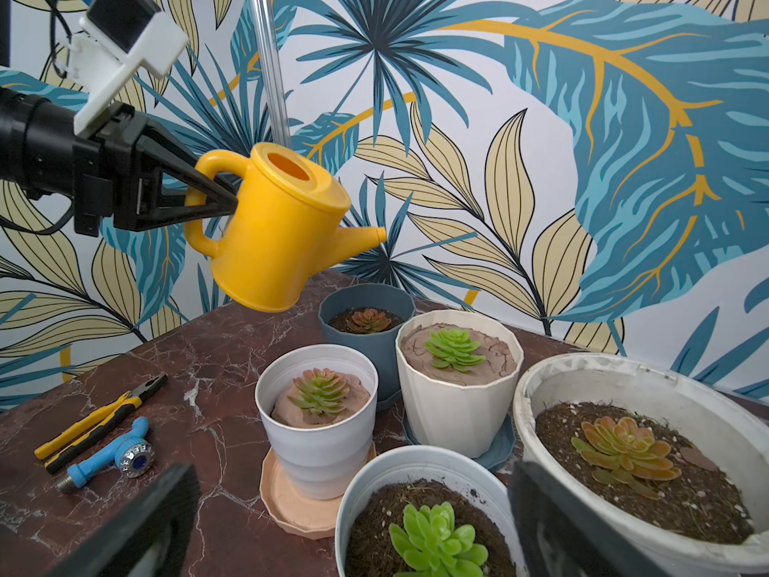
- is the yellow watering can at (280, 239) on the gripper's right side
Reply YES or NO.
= NO
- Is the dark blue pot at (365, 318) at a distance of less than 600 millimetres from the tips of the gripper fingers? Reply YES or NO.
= YES
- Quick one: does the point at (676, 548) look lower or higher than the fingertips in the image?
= lower
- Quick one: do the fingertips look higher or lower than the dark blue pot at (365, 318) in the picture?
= lower
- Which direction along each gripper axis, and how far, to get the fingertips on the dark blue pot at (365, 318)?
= right 16 millimetres; down 157 millimetres; forward 342 millimetres
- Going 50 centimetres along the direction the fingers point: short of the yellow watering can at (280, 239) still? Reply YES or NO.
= NO
